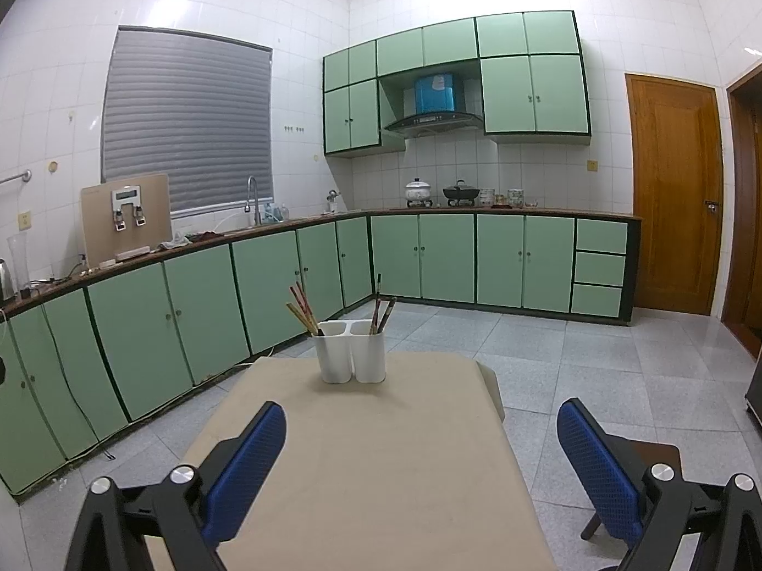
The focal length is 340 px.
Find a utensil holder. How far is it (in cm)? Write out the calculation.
Pixel: (367, 349)
Edges: (365, 319), (371, 382)
Size in the image = sqrt((371 - 365)^2 + (382 - 319)^2) = 63 px
Real size: about 14.1 cm
Distance = focal length * real size / size in the image = 340 * 14.1 / 63 = 76.1 cm
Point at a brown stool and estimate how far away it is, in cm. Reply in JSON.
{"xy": [651, 453], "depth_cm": 74.7}
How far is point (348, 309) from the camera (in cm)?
274.9
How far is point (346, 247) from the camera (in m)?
2.59
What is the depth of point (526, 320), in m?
2.41
